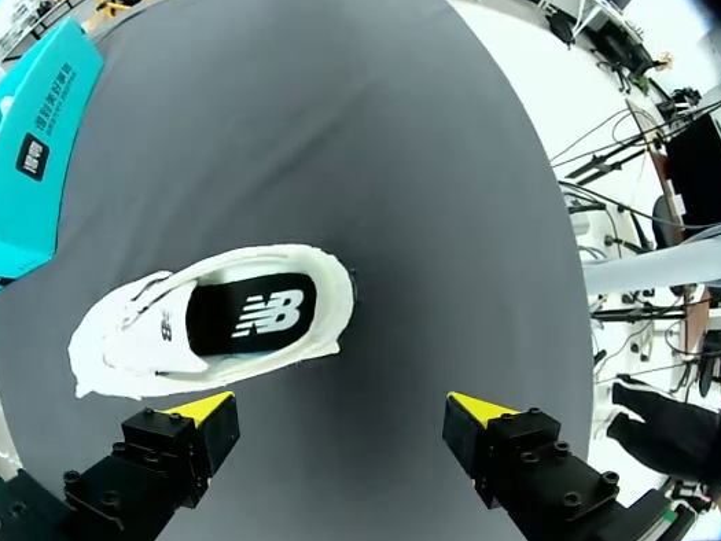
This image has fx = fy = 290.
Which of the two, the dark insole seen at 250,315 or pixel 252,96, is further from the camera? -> pixel 252,96
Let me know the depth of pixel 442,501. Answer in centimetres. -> 24.0
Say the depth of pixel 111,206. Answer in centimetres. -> 24.0
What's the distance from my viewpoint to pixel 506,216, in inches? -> 11.8
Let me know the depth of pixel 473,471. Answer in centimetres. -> 7.3
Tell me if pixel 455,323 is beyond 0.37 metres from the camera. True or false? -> false
